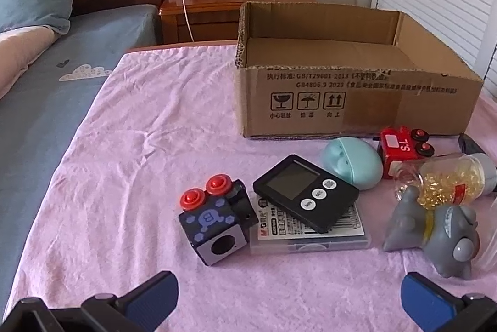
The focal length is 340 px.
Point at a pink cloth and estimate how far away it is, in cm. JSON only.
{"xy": [160, 128], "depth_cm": 32.8}
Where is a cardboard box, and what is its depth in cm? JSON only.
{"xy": [318, 70], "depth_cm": 27.7}
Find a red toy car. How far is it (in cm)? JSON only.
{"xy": [399, 145], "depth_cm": 29.2}
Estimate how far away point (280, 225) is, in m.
0.244
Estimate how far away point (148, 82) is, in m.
0.403
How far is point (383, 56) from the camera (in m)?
0.469
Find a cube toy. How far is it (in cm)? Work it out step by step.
Location: (219, 215)
Opposite edges: (185, 235), (249, 200)
Size in the image = sqrt((249 - 185)^2 + (235 - 200)^2) = 73 px
True size ≈ 4.9 cm
Depth = focal length * true size / size in the image = 340 * 4.9 / 73 = 22.8 cm
